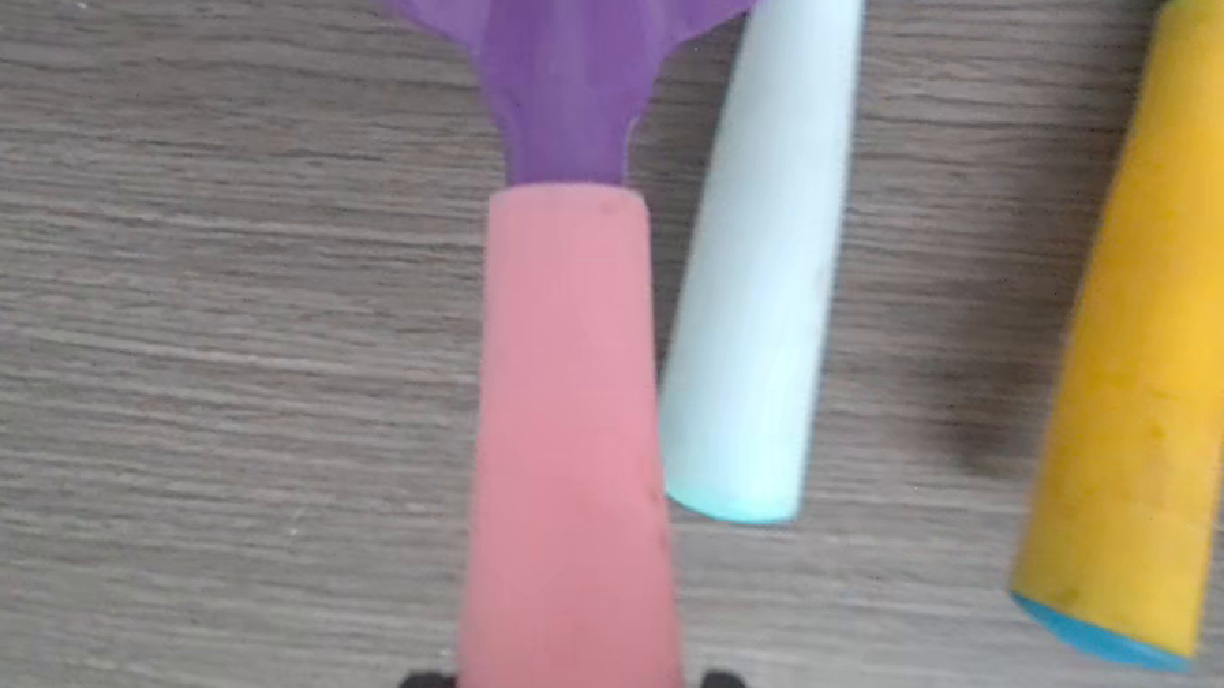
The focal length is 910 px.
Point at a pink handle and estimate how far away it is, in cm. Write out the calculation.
Location: (573, 683)
Endpoints: (460, 625), (677, 625)
Size in the image = 677 - 460 = 217 px
Real size ≈ 1.7 cm
Depth = focal length · real size / size in the image = 910 · 1.7 / 217 = 7.1 cm
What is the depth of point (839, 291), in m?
0.169
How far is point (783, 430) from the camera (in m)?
0.144
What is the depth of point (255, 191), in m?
0.174
